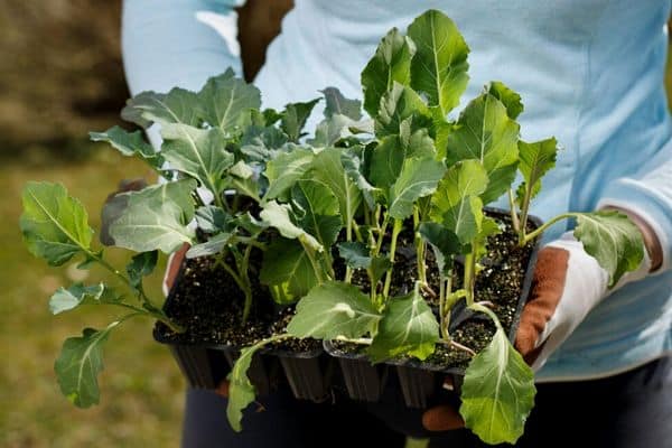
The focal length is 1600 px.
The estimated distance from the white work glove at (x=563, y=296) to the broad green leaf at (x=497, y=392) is 0.6 ft.
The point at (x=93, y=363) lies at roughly 4.2 ft from the camera.
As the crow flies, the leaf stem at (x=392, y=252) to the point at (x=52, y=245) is 0.9 ft.
